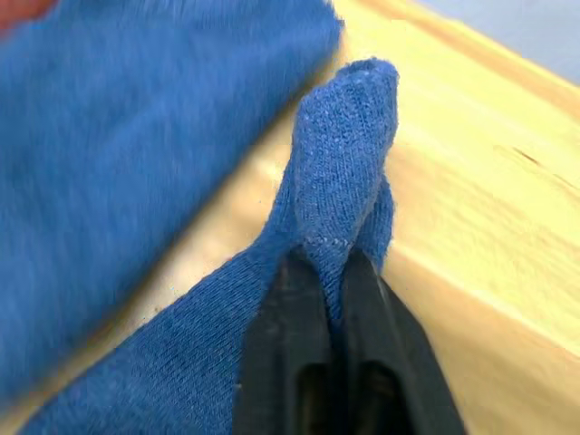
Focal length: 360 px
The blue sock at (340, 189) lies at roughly 0.086 m from the camera.
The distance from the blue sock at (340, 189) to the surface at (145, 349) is 0.062 m.
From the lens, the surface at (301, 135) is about 0.095 m away.
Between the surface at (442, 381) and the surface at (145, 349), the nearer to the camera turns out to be the surface at (442, 381).
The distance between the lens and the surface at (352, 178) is 0.088 m.
